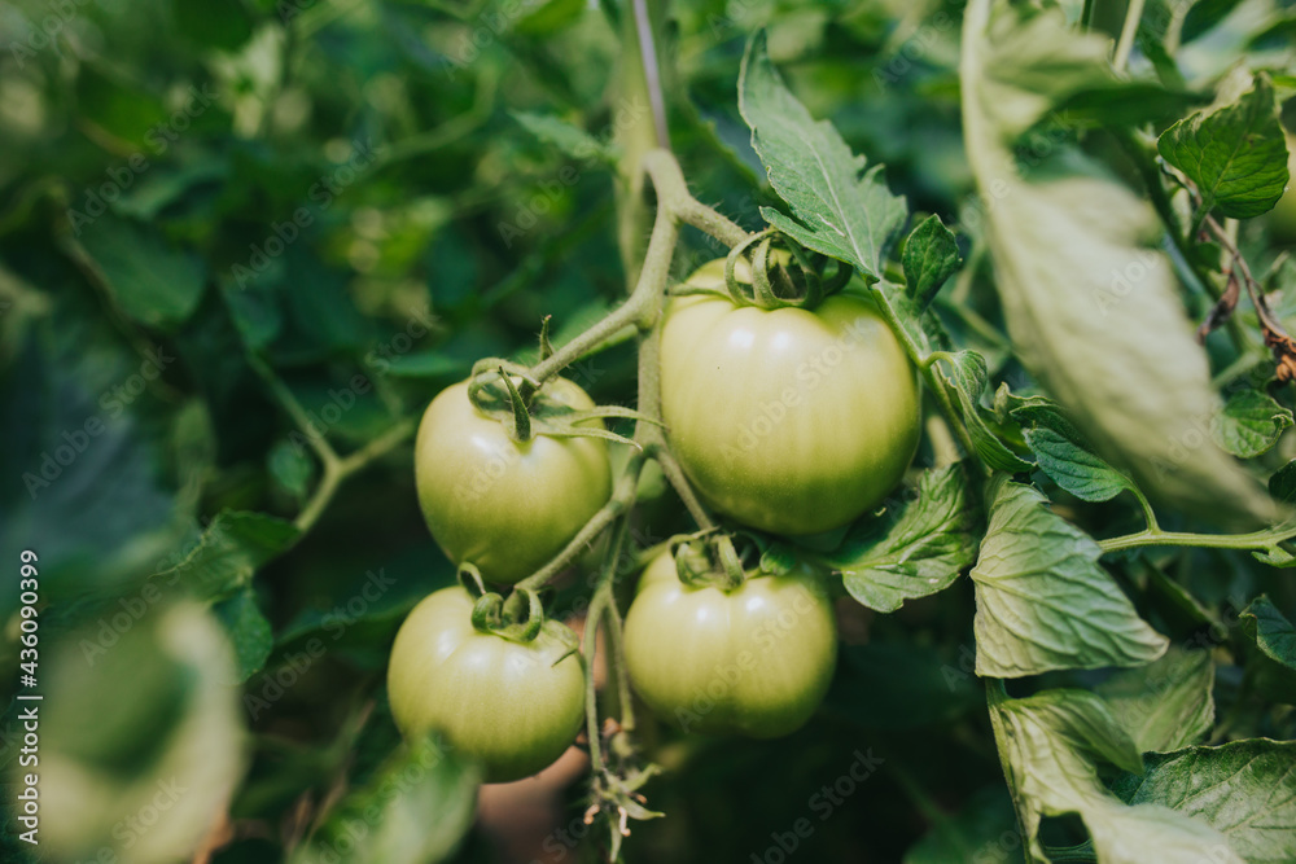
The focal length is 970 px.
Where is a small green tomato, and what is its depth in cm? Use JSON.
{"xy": [486, 688], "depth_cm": 25.3}
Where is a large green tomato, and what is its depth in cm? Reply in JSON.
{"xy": [788, 407], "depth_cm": 24.3}
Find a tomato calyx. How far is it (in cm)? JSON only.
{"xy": [538, 407], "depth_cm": 26.7}
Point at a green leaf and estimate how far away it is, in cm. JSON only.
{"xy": [814, 171], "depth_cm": 26.5}
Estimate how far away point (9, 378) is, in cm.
28.1
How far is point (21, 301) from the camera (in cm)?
31.4
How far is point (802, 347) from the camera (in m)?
0.24
